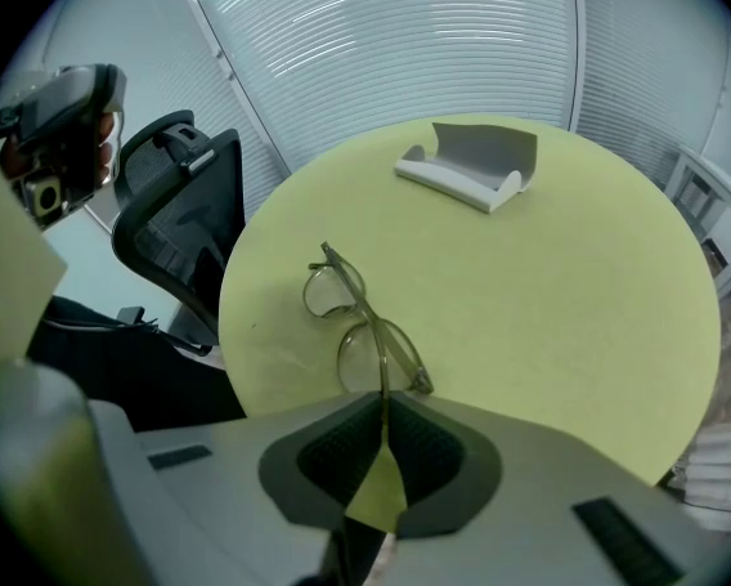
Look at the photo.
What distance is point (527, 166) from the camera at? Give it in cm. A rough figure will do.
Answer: Around 15 centimeters.
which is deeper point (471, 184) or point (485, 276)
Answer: Point (471, 184).
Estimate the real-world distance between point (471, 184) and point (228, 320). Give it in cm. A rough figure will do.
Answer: Around 31 centimeters.
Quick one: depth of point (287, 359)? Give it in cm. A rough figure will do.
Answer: Around 15 centimeters.
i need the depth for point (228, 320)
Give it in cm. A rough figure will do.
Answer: Around 21 centimeters.
